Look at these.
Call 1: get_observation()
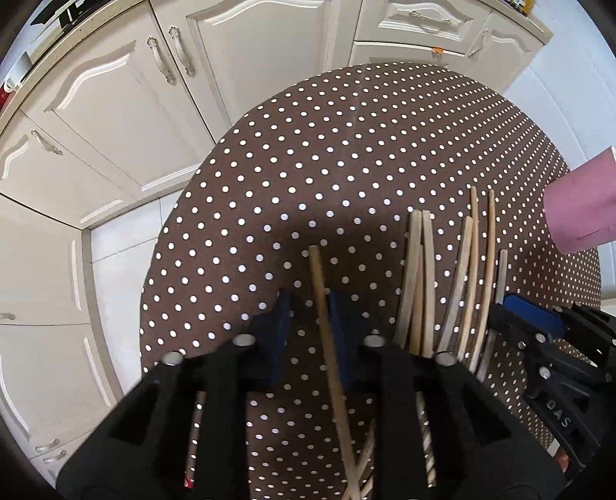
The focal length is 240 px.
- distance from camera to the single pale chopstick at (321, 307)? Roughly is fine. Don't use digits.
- twelve centimetres
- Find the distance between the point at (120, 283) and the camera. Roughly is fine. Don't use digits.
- seventy-six centimetres
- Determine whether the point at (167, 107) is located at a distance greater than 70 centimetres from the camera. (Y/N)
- N
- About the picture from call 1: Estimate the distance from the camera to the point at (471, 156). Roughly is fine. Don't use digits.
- fifteen centimetres
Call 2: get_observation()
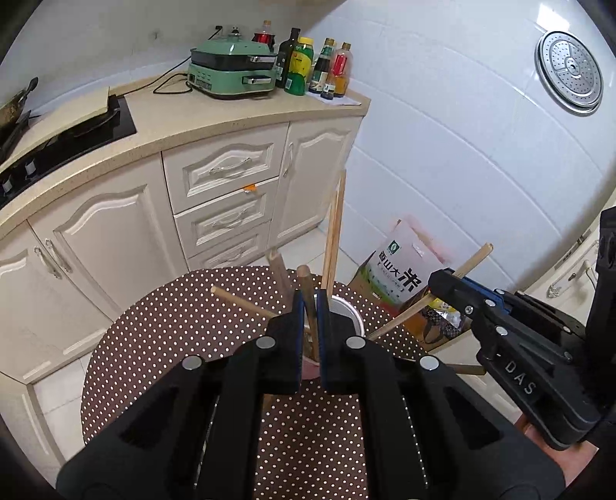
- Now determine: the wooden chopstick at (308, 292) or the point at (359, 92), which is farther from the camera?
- the point at (359, 92)
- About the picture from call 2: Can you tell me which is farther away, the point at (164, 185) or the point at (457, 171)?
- the point at (457, 171)
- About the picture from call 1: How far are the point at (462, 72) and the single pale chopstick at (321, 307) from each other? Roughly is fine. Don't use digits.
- ninety centimetres
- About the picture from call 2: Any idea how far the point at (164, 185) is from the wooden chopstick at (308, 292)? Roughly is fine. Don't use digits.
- fifty-seven centimetres
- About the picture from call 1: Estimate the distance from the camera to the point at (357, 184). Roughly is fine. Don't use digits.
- fourteen centimetres
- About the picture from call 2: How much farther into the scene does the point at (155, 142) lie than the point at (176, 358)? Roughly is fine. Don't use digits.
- seventeen centimetres
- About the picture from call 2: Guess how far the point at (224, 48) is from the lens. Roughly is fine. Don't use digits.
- fifty-one centimetres
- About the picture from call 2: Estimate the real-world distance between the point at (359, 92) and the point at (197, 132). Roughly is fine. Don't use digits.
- seventy-two centimetres
